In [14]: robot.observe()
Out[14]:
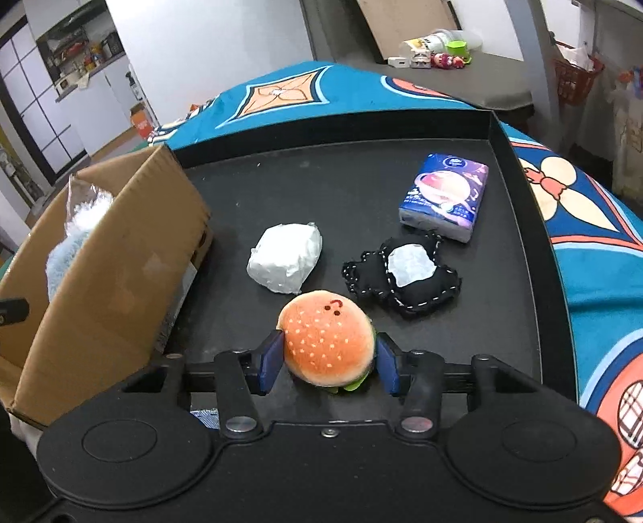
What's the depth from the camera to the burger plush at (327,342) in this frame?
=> 123 mm
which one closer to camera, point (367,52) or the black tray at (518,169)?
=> The black tray at (518,169)
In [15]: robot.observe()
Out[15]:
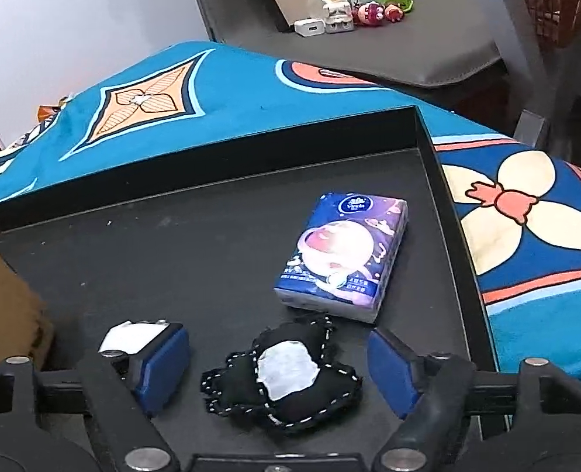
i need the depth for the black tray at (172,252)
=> 279 mm
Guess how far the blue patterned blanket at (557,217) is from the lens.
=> 222 mm
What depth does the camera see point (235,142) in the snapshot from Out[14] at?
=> 307 mm
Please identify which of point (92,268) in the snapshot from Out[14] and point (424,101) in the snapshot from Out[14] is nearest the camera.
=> Point (92,268) in the snapshot from Out[14]
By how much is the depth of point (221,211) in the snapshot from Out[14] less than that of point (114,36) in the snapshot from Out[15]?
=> 1084 mm
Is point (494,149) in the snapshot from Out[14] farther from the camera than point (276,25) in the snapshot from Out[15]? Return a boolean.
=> False
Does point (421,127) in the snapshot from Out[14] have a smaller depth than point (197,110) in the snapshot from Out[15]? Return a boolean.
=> True
